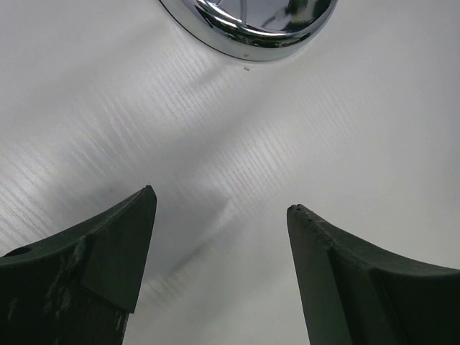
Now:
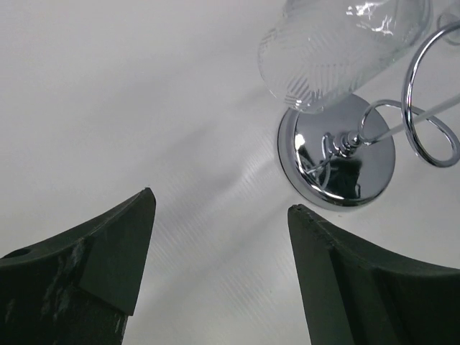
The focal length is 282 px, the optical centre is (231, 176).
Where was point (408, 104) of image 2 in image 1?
out of view
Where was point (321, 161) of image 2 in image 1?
out of view
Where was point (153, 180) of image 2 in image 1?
out of view
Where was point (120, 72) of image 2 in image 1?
out of view
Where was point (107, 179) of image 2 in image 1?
out of view
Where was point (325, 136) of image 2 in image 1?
out of view
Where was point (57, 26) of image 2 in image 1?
out of view
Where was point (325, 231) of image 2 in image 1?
on the gripper
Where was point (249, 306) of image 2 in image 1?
[68, 212]
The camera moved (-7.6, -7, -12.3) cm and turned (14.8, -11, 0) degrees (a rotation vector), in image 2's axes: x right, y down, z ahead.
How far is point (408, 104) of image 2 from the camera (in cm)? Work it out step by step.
In image 1: out of view, so can't triangulate
Depth ≈ 17.9 cm
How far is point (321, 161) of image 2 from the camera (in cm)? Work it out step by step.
In image 1: out of view, so can't triangulate
Depth ≈ 30.9 cm
